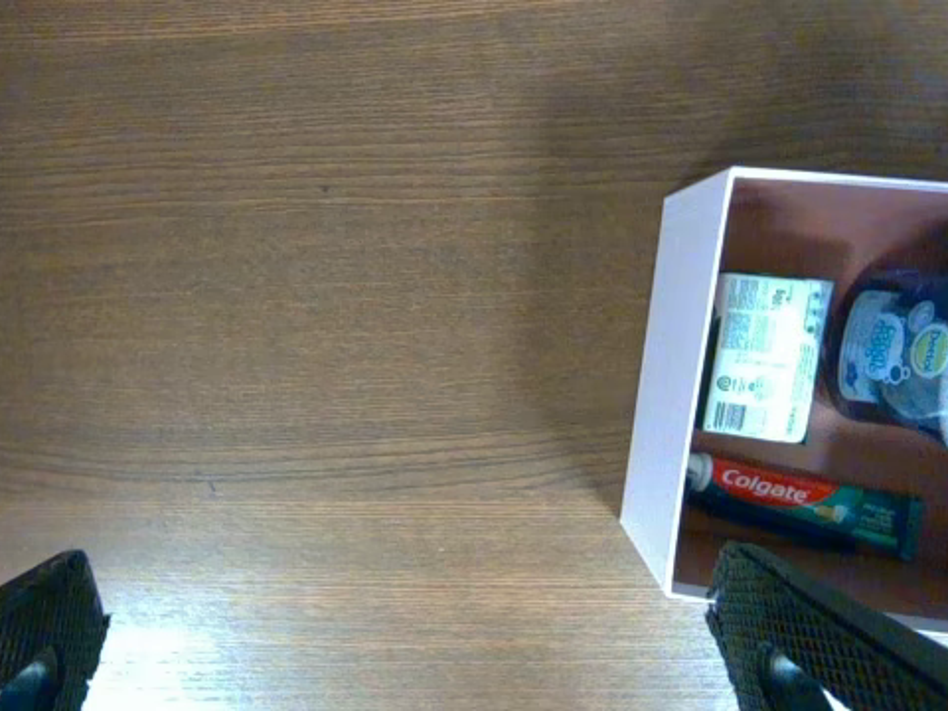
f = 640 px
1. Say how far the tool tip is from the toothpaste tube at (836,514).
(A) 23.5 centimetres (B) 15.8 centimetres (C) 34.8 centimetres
(C)
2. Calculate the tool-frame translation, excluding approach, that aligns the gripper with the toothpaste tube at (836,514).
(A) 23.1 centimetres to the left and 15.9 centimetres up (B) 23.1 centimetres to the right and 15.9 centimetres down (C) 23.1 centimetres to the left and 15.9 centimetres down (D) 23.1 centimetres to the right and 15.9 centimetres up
(B)
